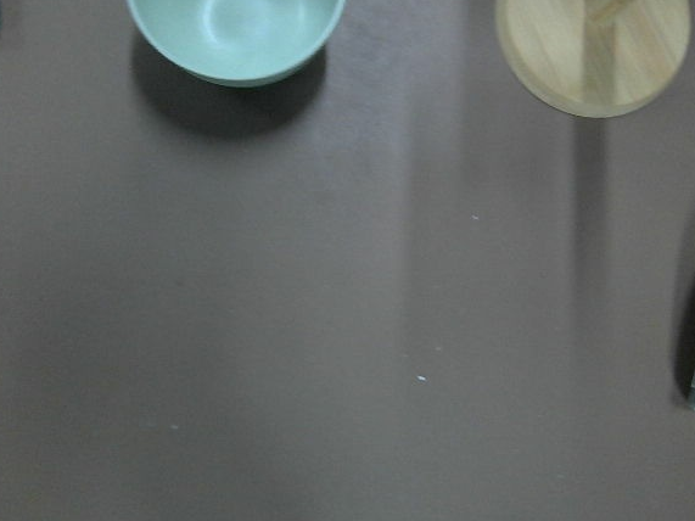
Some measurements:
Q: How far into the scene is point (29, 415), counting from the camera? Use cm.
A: 37.0 cm.
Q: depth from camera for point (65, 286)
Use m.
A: 0.378 m.
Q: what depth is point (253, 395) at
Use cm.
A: 38.1 cm.
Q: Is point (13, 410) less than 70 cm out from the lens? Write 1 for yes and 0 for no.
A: 1
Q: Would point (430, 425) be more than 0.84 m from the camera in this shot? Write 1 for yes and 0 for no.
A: 0
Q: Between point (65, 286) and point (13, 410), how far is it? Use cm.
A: 8.6 cm.
